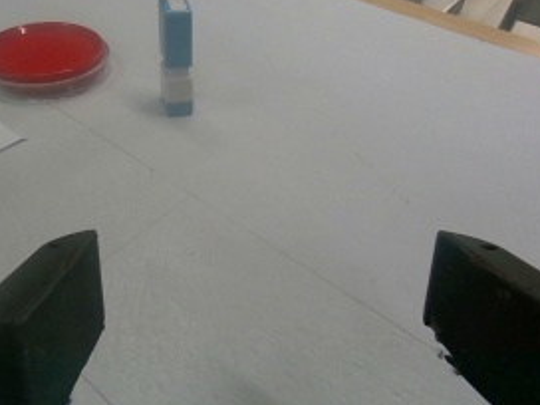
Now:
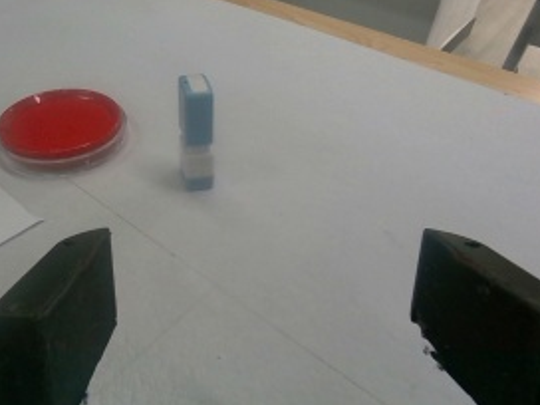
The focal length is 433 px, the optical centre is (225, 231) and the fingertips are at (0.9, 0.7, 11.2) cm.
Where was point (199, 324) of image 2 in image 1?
[176, 226]
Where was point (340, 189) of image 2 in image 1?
[319, 119]
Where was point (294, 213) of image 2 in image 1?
[272, 137]
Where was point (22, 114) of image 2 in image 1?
[6, 42]
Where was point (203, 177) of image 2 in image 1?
[183, 102]
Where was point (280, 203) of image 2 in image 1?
[259, 128]
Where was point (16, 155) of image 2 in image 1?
out of view
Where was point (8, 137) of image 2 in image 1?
out of view
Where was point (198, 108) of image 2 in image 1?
[178, 28]
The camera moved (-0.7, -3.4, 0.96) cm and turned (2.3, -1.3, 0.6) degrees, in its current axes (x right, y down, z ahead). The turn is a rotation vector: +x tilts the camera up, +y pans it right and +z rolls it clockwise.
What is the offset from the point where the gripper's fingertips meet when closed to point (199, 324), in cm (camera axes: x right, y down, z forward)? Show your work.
Match in image 1: (176, 226)
Lens distortion: small
With the camera's turn undone = (176, 226) rotated by (-2.3, 1.3, -0.6) degrees = (186, 244)
Shift in y = 244 - 324 = -80 px
Pixels from centre = 244 - 231 = 13 px
Depth = (focal length * move down - pixels from centre * move ahead) / shift = (433 * (-3.4) - 13 * 0.96) / (-80) = (-1472.2 - 12.48) / (-80) = -1484.68 / (-80) = 18.6 cm
Right of the camera = (x - centre x) * depth / focal length = (199 - 225) * 18.6 / 433 = -1.1 cm
Down from the camera = (y - centre y) * depth / focal length = (324 - 231) * 18.6 / 433 = 4.0 cm
From the fingertips = (right, down, depth) - fingertips = (-1.1, 4.0, 18.6) - (0.9, 0.7, 11.2) = (-2.0, 3.3, 7.4) cm
Between the fingers? no
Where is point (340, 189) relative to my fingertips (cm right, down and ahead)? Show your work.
Match in image 1: (319, 119)
Lens distortion: small
With the camera's turn undone = (319, 119) rotated by (-2.3, 1.3, -0.6) degrees = (327, 136)
Shift in y = 136 - 189 = -53 px
Pixels from centre = 136 - 231 = -95 px
Depth = (focal length * move down - pixels from centre * move ahead) / shift = (433 * (-3.4) - (-95) * 0.96) / (-53) = (-1472.2 - (-91.2)) / (-53) = -1381 / (-53) = 26.1 cm
Right of the camera = (x - centre x) * depth / focal length = (340 - 225) * 26.1 / 433 = 6.9 cm
Down from the camera = (y - centre y) * depth / focal length = (189 - 231) * 26.1 / 433 = -2.5 cm
From the fingertips = (right, down, depth) - fingertips = (6.9, -2.5, 26.1) - (0.9, 0.7, 11.2) = (6.0, -3.2, 14.9) cm
Between the fingers? no
